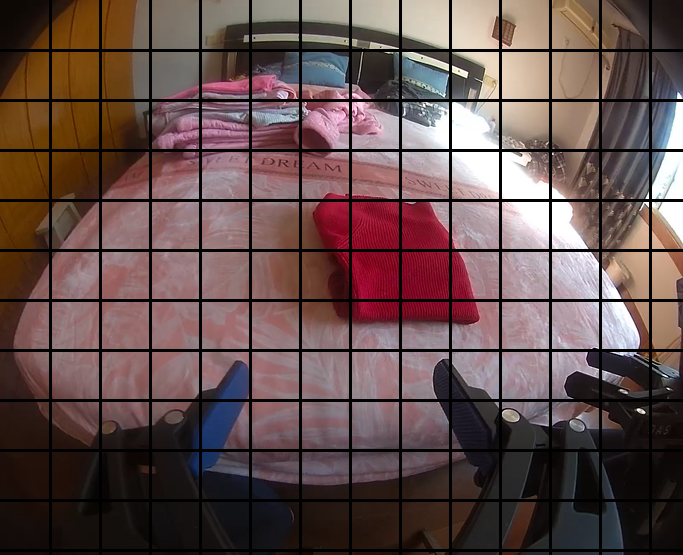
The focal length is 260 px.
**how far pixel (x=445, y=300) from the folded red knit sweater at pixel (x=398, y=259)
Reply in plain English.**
My estimate is 85mm.

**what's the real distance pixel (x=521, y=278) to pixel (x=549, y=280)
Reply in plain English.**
Close to 110mm.

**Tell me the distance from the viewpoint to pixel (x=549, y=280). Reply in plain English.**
It's roughly 453mm from the lens.

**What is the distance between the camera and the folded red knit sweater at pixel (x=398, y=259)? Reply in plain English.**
346mm or so.

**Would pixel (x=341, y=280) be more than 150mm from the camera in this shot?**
Yes

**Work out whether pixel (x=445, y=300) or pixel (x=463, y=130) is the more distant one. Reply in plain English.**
Pixel (x=463, y=130) is the farther one.

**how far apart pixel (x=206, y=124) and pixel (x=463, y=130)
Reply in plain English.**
~1510mm

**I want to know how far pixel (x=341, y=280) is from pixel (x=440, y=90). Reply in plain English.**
I get 1835mm.

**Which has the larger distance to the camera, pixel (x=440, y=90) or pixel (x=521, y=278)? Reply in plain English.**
That's pixel (x=440, y=90).

